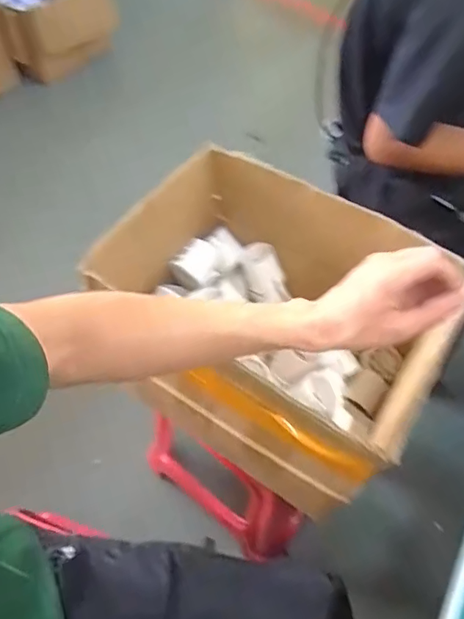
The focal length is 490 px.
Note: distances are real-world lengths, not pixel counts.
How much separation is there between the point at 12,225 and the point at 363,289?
66.87 inches

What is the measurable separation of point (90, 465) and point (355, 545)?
1.966 feet

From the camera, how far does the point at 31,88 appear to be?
167.5cm

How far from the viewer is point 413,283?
0.392m

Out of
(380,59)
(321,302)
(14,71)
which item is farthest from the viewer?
(14,71)

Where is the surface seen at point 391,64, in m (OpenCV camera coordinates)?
(0.211, -0.324, 0.631)

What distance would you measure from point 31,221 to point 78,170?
0.875ft

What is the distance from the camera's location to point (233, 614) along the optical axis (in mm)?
515

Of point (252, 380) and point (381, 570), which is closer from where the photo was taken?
point (252, 380)

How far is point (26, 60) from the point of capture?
1.623 m

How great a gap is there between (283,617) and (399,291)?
0.365 m

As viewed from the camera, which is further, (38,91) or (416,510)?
(38,91)

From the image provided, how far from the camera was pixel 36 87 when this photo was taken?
5.555 ft

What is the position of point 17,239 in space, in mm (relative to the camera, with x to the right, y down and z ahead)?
(-805, -264, 1836)

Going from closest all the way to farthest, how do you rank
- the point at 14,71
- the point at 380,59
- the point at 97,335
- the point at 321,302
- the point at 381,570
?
the point at 97,335, the point at 321,302, the point at 380,59, the point at 381,570, the point at 14,71

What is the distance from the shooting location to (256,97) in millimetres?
1570

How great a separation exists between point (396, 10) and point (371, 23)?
58 mm

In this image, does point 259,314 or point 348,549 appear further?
point 348,549

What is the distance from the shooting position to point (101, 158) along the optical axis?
1.716 meters

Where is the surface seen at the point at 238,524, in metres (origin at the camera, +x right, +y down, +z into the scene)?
(0.012, 0.400, 0.931)

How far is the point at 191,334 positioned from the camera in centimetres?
40.8

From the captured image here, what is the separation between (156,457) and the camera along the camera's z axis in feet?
3.329

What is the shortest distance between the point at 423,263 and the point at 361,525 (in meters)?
0.869
